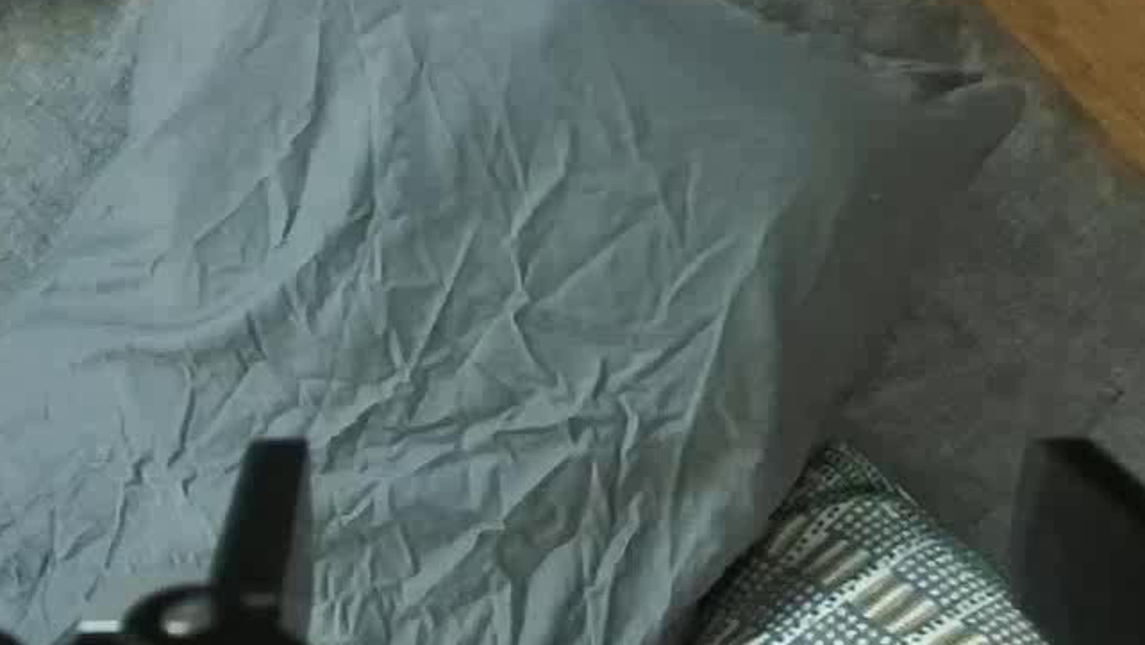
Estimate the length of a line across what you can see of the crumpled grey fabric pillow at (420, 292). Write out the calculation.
Actual size ≈ 39.2 cm
Edges: (86, 184), (824, 424)
Apparent size = √((824 − 86)² + (424 − 184)²) = 776 px
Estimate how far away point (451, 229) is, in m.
0.595
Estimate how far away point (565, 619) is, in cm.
61.2
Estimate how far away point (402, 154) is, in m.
0.597
